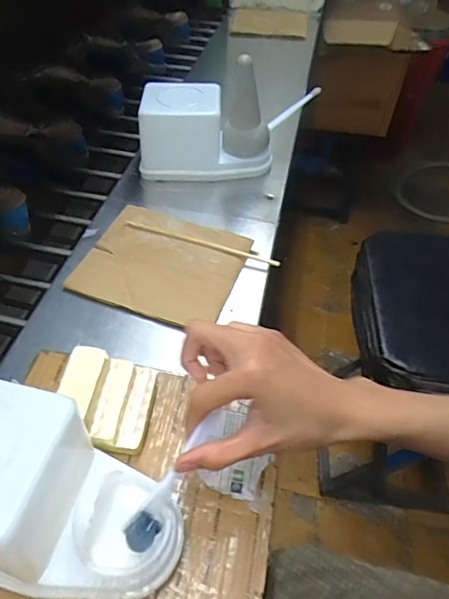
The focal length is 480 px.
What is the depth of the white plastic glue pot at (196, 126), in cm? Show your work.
Edge pixels: (139, 146), (269, 146)
Actual size ≈ 18.4 cm
Size in pixels = 269 - 139 = 130 px
Distance = focal length · actual size / size in pixels = 480 · 18.4 / 130 = 67.9 cm
